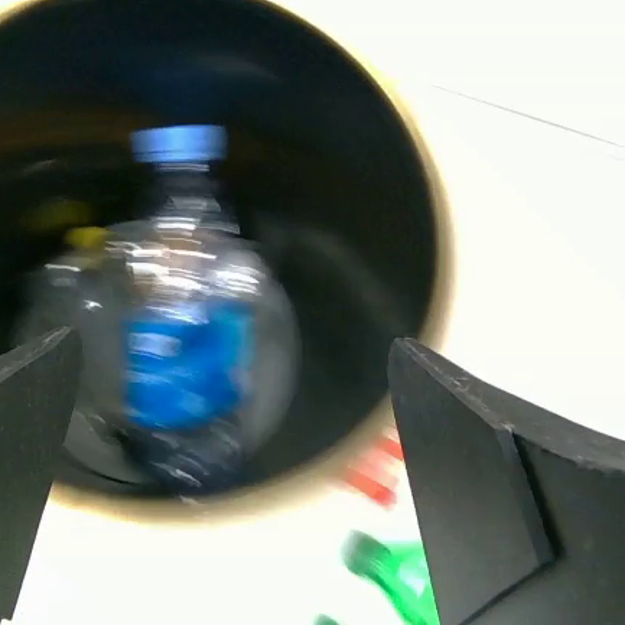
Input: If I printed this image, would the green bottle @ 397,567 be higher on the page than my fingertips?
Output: no
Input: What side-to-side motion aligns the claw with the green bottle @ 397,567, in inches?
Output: 4.4 inches to the right
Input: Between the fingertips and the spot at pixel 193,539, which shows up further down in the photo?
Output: the spot at pixel 193,539
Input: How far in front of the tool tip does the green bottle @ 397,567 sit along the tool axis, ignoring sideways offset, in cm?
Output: 2.1 centimeters
